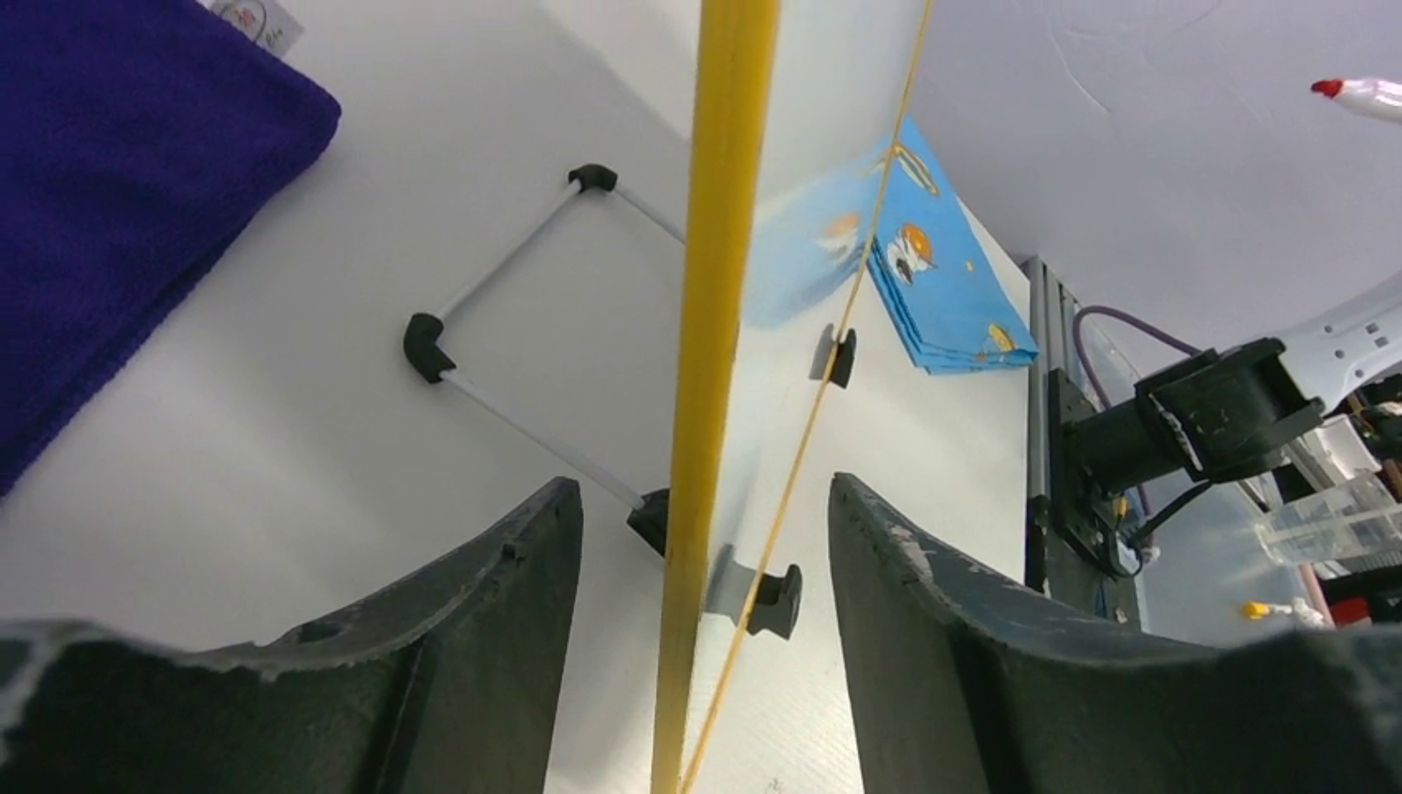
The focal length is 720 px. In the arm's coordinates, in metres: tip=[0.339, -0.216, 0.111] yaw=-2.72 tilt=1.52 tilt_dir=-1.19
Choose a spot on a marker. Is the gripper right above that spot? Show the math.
Marker: pixel (1369, 95)
Spot straight below the gripper: (501, 626)
Offset right in the picture ~ 0.110 m
Offset up in the picture ~ 0.087 m
Picture right, in the arm's axes = (cos(yaw), sin(yaw)) = (cos(-2.72), sin(-2.72)) = (-0.912, -0.409)
Picture up, in the arm's axes = (-sin(yaw), cos(yaw)) = (0.409, -0.912)
Move = offset right * picture right + offset up * picture up = 0.110 * (-0.912, -0.409) + 0.087 * (0.409, -0.912) = (-0.065, -0.124) m
Goal = tip + move = (0.339, -0.216) + (-0.065, -0.124) = (0.274, -0.340) m
Distance to move = sqrt((-0.065)**2 + (-0.124)**2) = 0.140 m
Lined up (within 0.02 m)? 0.140 >= 0.02, so no
